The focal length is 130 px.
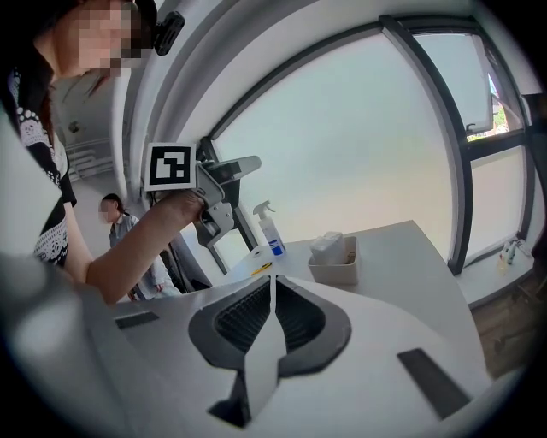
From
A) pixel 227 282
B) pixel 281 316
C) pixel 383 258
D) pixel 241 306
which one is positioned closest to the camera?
pixel 241 306

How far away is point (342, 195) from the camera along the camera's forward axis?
75.4 centimetres

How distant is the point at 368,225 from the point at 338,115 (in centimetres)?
69.9

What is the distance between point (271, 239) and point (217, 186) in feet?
1.30

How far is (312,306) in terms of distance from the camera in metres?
0.06

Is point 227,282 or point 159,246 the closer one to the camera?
point 159,246

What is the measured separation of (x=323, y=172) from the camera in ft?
2.49

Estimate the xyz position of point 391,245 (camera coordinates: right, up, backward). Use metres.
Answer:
(0.349, -0.087, -0.307)

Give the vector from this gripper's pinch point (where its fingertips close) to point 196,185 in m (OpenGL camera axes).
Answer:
(-0.094, 0.094, -0.042)

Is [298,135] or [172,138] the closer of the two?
[298,135]

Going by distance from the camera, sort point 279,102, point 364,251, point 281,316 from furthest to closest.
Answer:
point 279,102 → point 364,251 → point 281,316

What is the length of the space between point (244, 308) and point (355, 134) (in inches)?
34.38

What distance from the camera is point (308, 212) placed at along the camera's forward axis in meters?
0.91

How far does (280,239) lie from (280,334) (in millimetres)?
360

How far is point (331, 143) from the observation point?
67.2 cm

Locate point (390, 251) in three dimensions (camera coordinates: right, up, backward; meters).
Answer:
(0.331, -0.098, -0.293)

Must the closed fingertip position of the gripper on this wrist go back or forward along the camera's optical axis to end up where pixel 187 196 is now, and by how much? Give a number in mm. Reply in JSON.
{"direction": "forward", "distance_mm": 54}

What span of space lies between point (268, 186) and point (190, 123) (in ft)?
2.61

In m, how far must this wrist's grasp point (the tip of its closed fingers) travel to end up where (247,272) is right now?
0.48

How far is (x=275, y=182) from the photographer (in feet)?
3.12

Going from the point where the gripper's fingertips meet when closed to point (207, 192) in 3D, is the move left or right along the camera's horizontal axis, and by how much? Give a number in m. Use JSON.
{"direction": "left", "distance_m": 0.085}

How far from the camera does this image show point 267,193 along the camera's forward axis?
1.02 m

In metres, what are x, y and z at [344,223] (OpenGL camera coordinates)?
(0.469, -0.046, -0.806)

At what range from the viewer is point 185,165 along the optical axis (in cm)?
13.7

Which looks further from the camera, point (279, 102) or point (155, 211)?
point (279, 102)

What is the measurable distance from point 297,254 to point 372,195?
583 mm

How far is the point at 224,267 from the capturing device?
1.84 m
